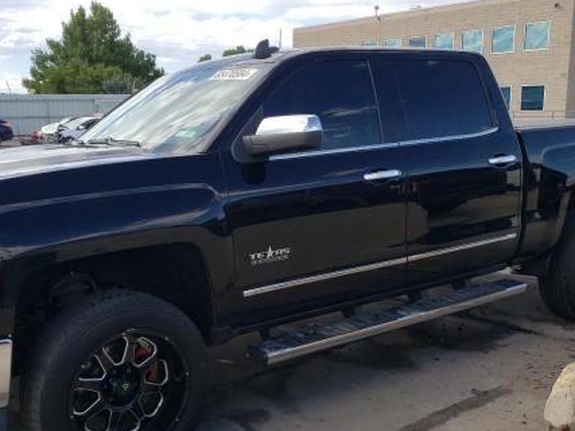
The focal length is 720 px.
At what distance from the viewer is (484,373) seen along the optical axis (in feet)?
15.4

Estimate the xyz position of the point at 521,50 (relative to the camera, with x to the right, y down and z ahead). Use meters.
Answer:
(14.38, -10.12, 45.95)

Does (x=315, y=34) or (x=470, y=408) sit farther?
(x=315, y=34)

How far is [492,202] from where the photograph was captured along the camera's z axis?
4786 millimetres

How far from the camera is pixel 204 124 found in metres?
3.78

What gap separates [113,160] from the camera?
333cm

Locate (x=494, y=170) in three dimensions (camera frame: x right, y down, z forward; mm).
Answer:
(1340, -289, 4785)

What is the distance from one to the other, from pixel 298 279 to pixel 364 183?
2.17 ft

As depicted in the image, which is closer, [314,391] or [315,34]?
[314,391]

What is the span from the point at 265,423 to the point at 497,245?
2.04 meters

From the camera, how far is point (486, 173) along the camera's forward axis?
4.73m

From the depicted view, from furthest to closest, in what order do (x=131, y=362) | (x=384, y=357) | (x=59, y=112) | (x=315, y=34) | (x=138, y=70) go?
(x=138, y=70)
(x=315, y=34)
(x=59, y=112)
(x=384, y=357)
(x=131, y=362)

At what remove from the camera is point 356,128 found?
4.16 metres

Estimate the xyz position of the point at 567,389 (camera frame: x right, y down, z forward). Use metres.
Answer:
(0.83, 0.52, 2.17)

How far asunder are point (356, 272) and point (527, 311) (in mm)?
2651

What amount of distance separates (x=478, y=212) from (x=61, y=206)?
275 centimetres

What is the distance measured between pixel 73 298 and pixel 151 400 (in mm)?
635

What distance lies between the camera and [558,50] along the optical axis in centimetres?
4382

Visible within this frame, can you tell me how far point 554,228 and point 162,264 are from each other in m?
3.08

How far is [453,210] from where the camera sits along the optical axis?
178 inches

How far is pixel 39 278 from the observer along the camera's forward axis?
10.2 ft

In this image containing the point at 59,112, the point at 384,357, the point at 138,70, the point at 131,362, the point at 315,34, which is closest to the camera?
the point at 131,362

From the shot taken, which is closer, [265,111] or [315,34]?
[265,111]
